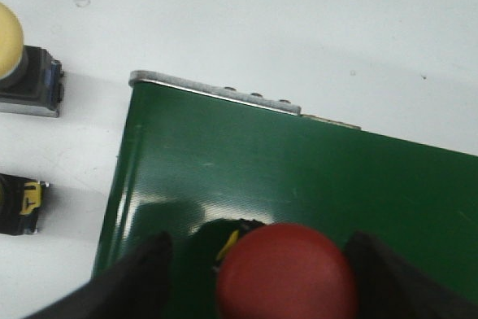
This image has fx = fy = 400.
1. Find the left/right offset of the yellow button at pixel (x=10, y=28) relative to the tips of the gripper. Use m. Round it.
0.10 m left
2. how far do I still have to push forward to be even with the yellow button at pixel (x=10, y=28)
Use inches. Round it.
3 in
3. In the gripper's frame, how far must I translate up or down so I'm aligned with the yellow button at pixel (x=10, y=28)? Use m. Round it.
0.07 m up
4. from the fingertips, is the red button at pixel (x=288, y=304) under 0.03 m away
yes
